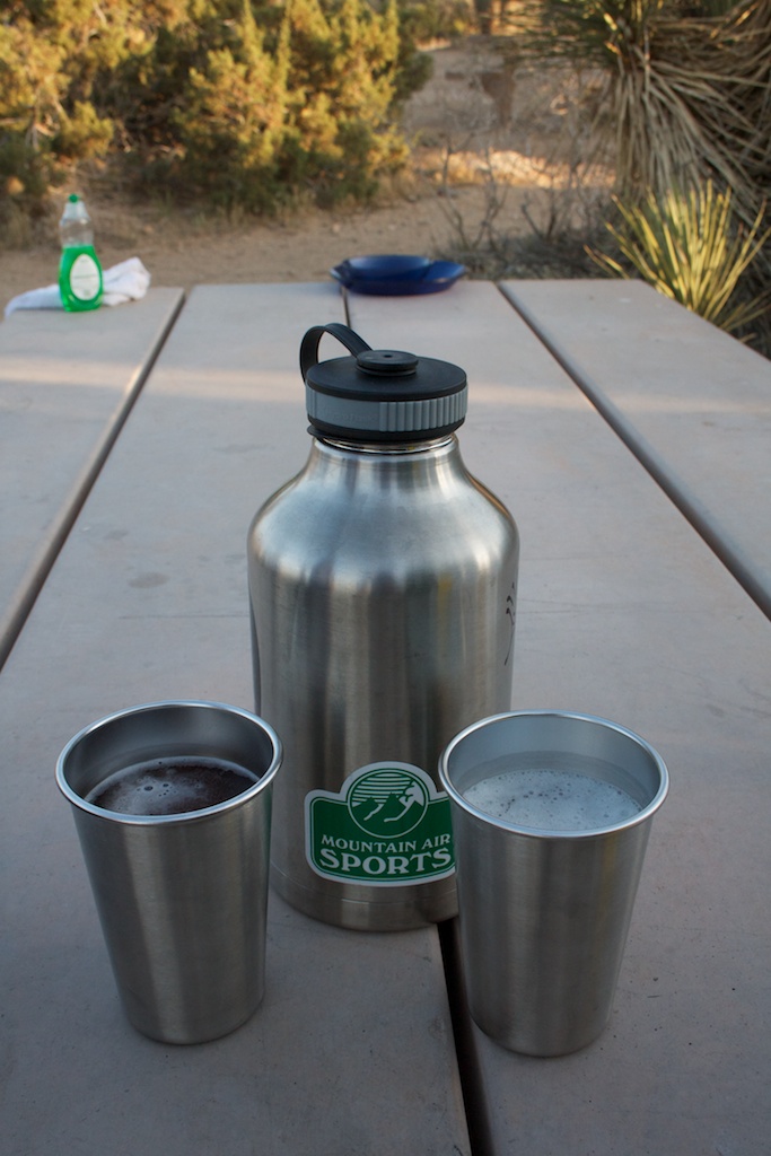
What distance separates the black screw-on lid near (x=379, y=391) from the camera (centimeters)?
75.8 cm
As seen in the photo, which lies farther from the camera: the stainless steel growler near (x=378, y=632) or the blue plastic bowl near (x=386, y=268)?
The blue plastic bowl
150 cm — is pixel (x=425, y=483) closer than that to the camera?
Yes
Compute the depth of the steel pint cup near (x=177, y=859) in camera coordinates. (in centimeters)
72.8 cm
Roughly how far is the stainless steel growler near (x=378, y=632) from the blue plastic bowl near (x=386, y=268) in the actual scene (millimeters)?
1685 mm
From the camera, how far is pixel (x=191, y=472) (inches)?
60.6 in
